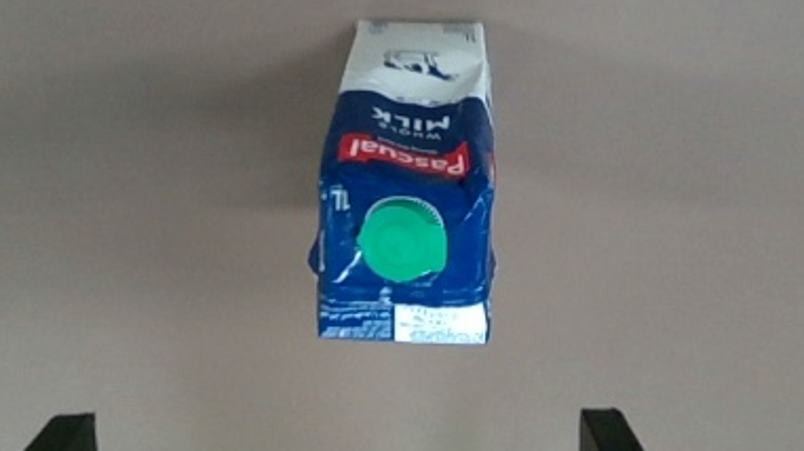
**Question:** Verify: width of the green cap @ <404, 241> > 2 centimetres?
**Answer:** yes

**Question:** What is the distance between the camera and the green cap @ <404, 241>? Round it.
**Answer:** 31 centimetres, roughly.

